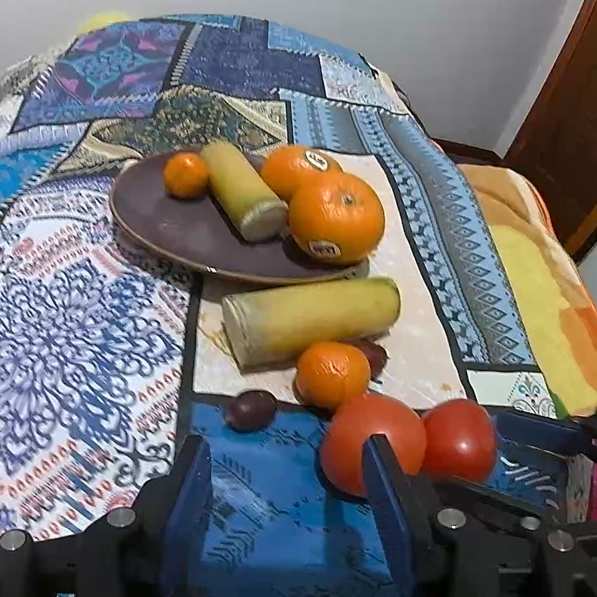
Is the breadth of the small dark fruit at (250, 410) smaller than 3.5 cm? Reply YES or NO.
YES
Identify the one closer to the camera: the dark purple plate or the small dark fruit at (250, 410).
the small dark fruit
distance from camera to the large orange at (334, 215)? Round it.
22 cm
